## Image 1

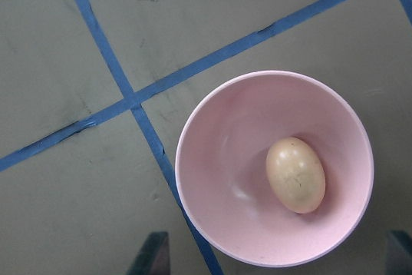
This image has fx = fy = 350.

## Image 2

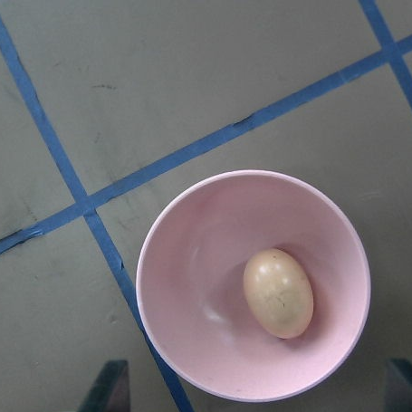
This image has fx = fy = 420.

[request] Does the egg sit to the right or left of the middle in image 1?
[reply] right
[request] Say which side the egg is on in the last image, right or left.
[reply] right
